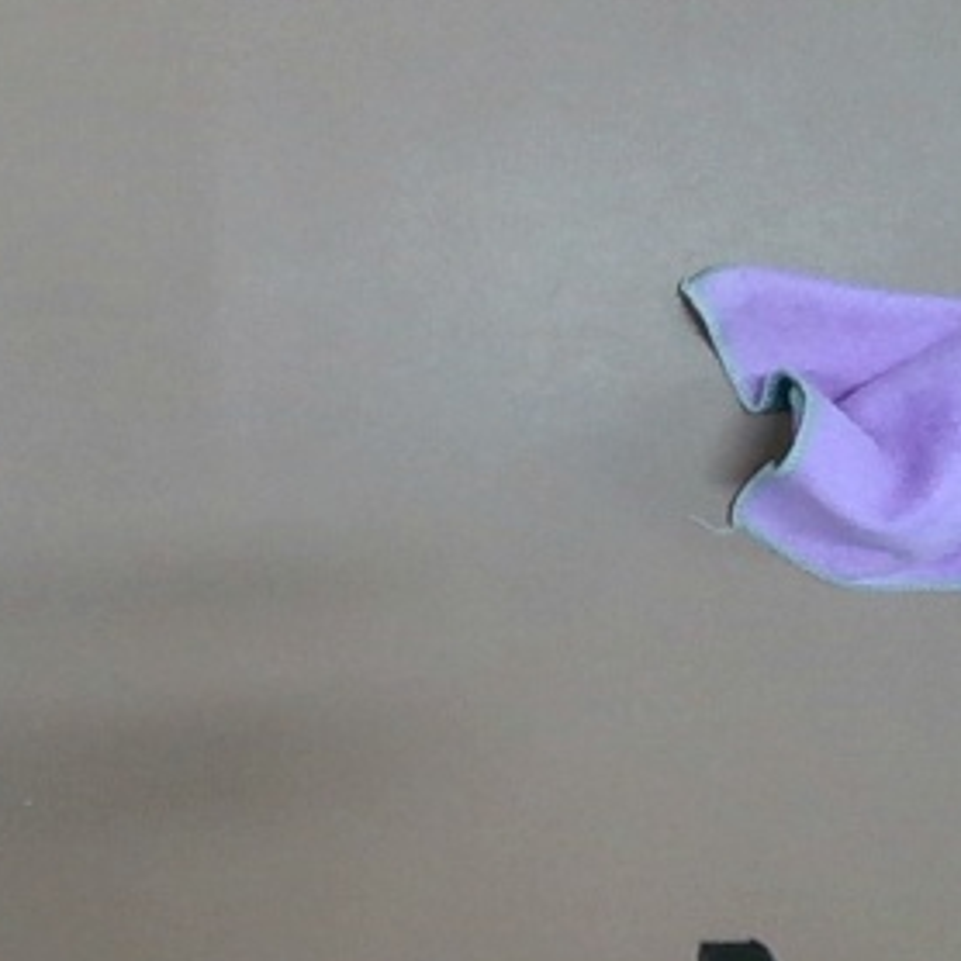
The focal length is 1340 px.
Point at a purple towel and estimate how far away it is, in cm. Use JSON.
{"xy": [948, 440], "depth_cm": 57.0}
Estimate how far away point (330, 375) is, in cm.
61.0
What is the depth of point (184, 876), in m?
0.623
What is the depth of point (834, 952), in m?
0.623
